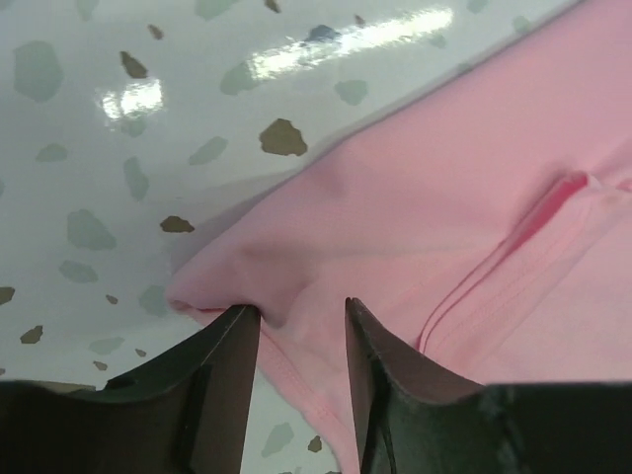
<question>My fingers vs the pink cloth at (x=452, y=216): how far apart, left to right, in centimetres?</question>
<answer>right 7 centimeters</answer>
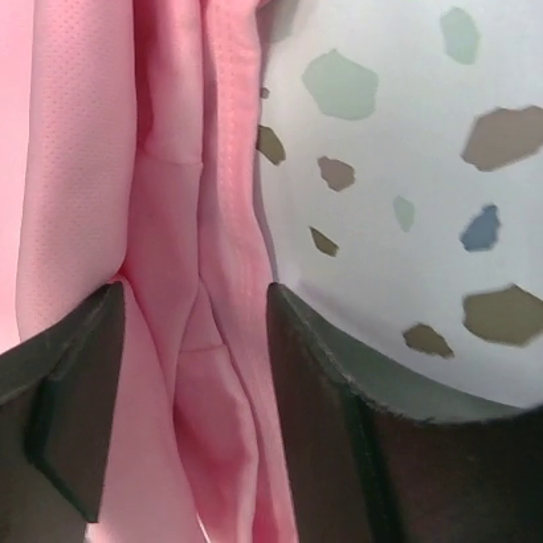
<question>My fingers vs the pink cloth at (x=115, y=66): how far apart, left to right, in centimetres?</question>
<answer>left 2 centimeters</answer>
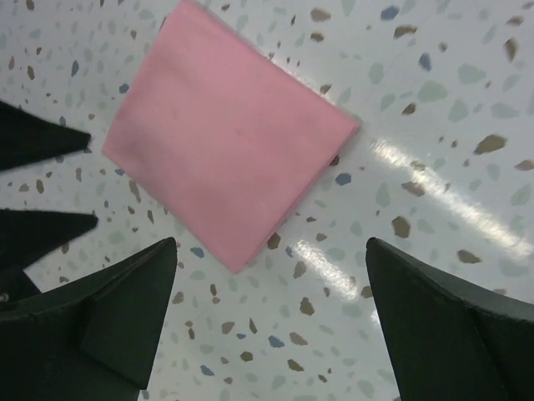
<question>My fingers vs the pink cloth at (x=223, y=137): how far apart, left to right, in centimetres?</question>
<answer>left 5 centimeters</answer>
